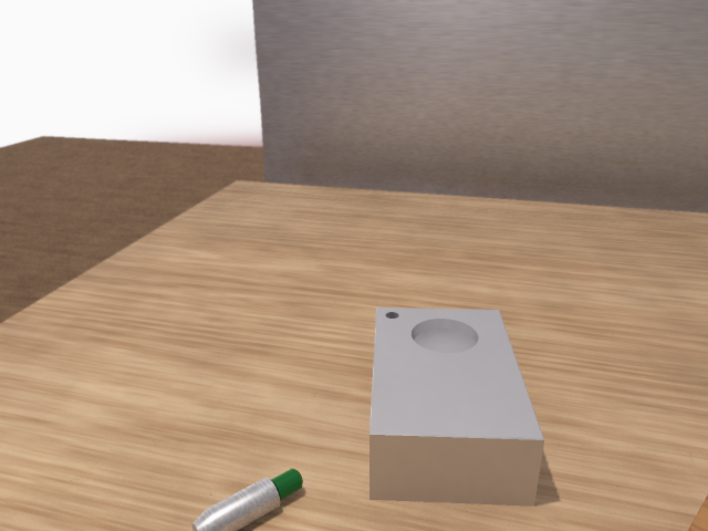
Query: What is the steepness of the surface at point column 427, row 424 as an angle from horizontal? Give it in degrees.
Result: approx. 0 degrees
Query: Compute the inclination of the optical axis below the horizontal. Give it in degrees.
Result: approx. 24 degrees
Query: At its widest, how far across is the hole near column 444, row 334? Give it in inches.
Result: approx. 1.4 inches
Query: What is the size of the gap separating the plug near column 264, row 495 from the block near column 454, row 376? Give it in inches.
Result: approx. 1.2 inches
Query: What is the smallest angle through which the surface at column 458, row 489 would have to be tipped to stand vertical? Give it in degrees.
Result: approx. 0 degrees
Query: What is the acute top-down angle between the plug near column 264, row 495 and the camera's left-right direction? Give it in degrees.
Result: approx. 38 degrees
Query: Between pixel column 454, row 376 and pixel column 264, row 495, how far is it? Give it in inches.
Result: approx. 4.0 inches
